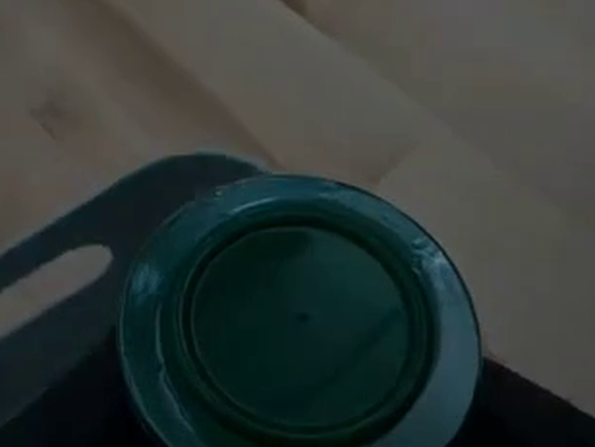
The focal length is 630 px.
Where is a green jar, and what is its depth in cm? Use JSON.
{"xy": [300, 329], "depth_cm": 7.6}
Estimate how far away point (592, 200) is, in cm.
19.0
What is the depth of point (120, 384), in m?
0.08
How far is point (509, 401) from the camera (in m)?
0.07
